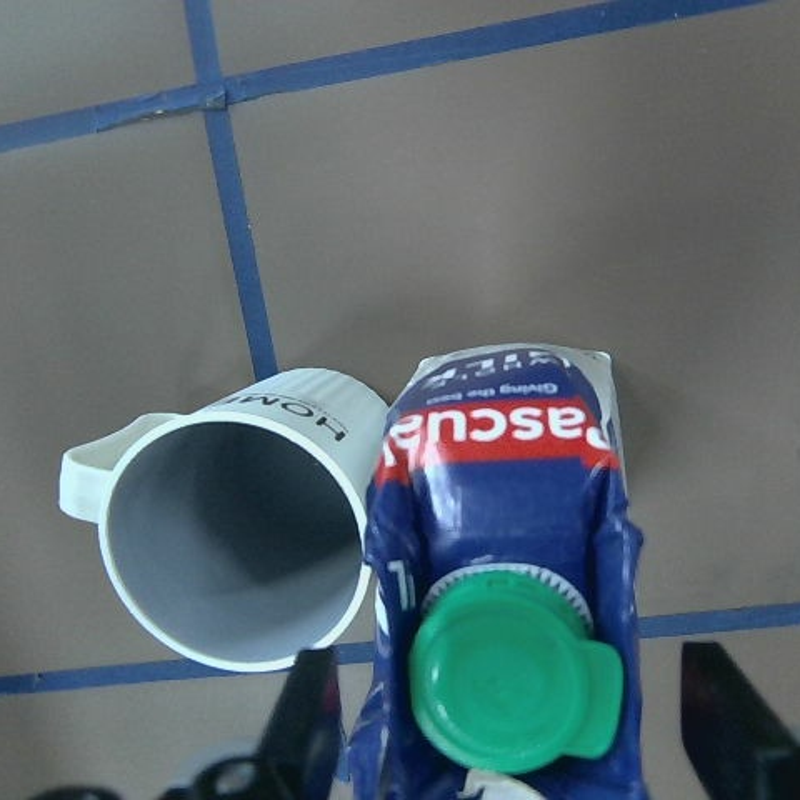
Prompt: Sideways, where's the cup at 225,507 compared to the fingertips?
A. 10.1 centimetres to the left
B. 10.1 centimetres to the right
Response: A

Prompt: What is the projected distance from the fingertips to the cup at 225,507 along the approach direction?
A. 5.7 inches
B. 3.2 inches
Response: A

